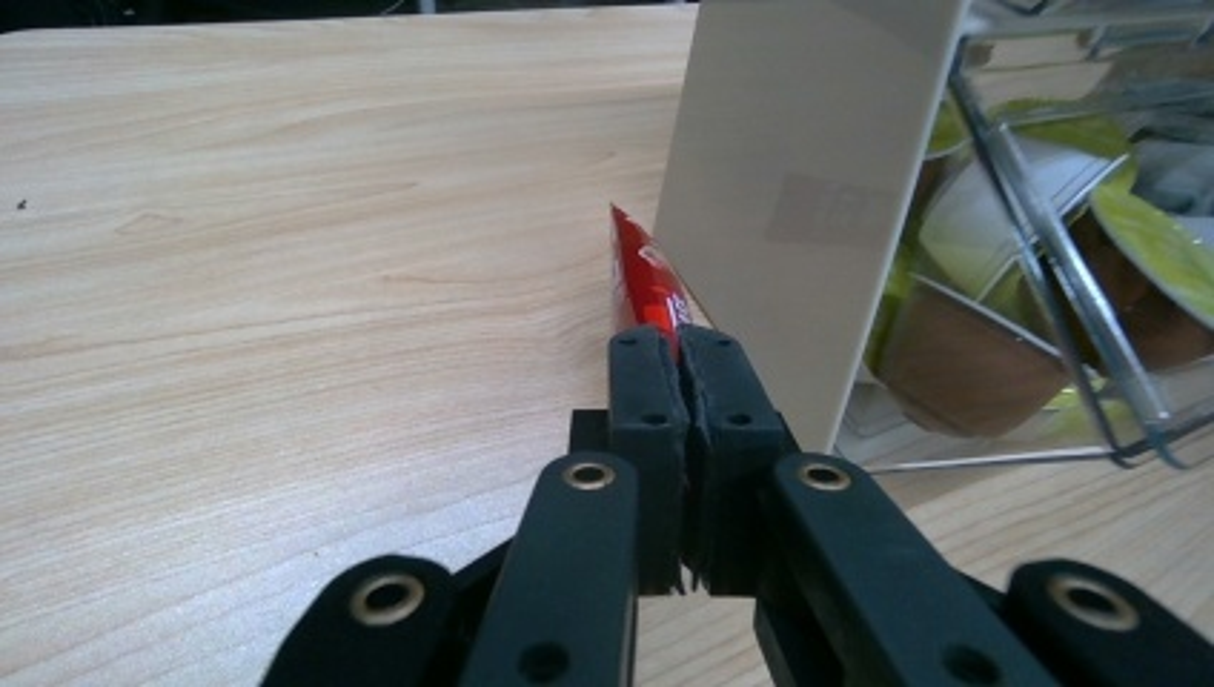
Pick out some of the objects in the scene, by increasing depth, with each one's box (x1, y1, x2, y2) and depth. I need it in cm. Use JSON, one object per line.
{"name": "brown pudding cup", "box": [1068, 212, 1214, 372], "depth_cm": 14.3}
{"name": "red packet", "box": [613, 206, 693, 358], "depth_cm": 15.2}
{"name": "brown pudding cup", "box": [873, 278, 1068, 438], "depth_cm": 15.9}

